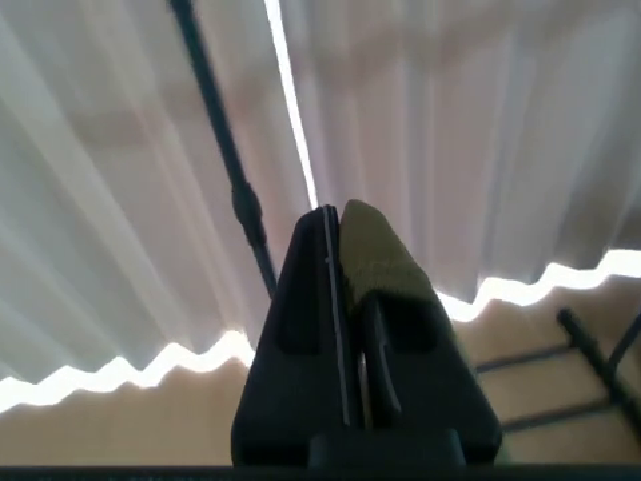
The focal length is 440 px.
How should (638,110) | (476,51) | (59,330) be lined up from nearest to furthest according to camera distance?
(476,51)
(638,110)
(59,330)

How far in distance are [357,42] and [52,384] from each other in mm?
1302

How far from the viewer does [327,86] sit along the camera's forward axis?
76.6cm

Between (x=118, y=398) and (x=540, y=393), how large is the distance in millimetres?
1175

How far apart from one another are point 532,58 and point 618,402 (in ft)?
2.722

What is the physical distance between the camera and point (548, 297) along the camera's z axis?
1.286 metres

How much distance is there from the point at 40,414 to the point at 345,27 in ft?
4.476

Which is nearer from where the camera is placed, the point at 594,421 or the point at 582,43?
the point at 582,43

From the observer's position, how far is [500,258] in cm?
120.6

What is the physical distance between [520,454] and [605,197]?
661 mm

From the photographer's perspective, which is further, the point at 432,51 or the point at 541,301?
the point at 541,301

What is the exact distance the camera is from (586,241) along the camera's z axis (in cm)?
121.1

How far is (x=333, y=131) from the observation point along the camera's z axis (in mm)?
832

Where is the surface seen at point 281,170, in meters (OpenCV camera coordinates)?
(-0.080, -0.141, 0.865)

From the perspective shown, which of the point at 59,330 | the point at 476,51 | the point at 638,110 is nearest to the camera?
the point at 476,51

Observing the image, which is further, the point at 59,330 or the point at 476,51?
the point at 59,330

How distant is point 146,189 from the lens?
855 mm

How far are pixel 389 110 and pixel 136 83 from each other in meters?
0.442

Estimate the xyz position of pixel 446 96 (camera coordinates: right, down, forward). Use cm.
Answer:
(23.9, -27.5, 83.4)

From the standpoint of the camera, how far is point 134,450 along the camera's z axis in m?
1.166

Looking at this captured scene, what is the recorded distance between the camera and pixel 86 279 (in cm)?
100.6

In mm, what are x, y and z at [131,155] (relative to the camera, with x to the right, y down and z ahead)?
(-355, -160, 799)

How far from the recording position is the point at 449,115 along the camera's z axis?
862mm
